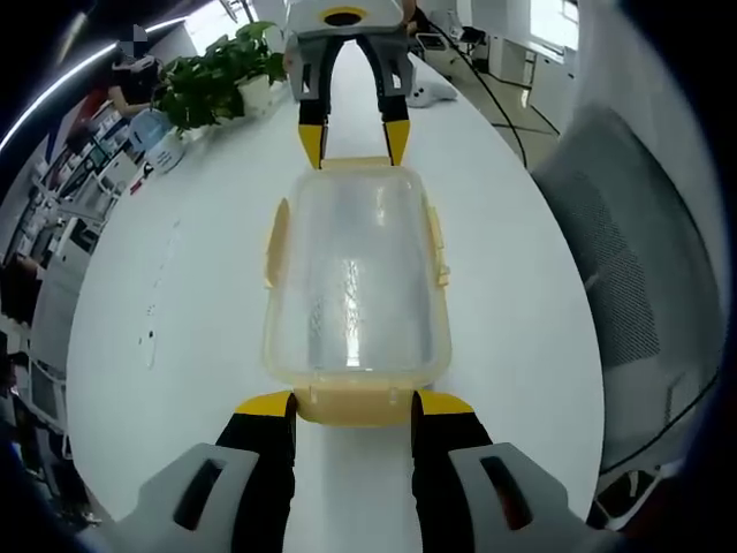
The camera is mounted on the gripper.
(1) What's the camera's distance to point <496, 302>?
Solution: 21.7 cm.
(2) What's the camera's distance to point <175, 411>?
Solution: 20.4 cm.
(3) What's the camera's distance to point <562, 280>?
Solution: 21.3 cm.
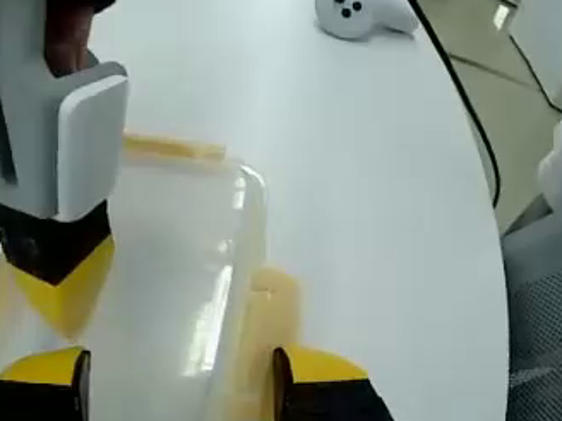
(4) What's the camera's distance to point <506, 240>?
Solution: 27.8 cm.
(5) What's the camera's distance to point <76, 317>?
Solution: 9.8 cm.
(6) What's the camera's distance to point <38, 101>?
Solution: 5.1 cm.
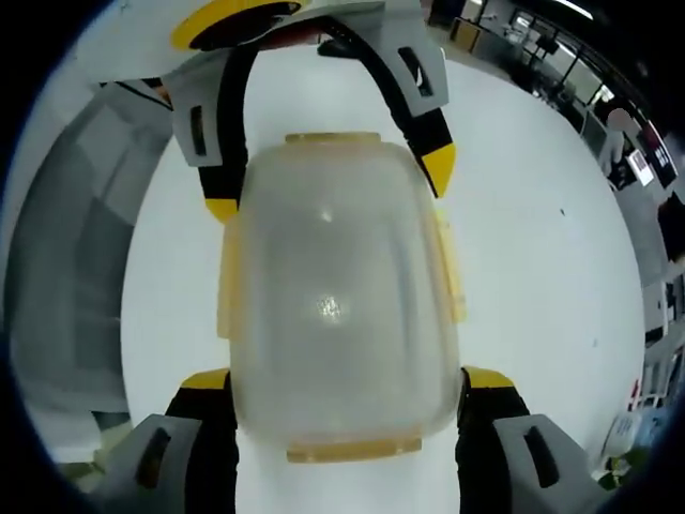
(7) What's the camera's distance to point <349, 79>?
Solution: 27.6 cm.
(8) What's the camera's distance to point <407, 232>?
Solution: 14.3 cm.
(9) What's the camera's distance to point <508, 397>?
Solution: 6.1 cm.
